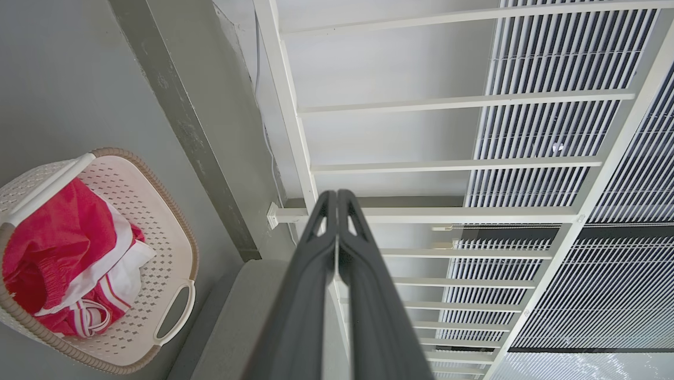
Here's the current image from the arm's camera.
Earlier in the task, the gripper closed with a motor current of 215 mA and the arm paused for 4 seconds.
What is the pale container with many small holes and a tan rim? Basket
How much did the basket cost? Can't tell from the photo.
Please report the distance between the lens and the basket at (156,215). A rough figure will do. Maybe 46 cm.
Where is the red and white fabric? The red and white fabric is in the basket.
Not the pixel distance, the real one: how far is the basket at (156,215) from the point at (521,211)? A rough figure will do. Looks like 97 cm.
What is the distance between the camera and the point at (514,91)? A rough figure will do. I'd estimate 71 cm.
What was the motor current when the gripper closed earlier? The motor current was 215 mA when the gripper closed.
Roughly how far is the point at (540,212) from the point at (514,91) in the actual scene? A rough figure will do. roughly 41 cm
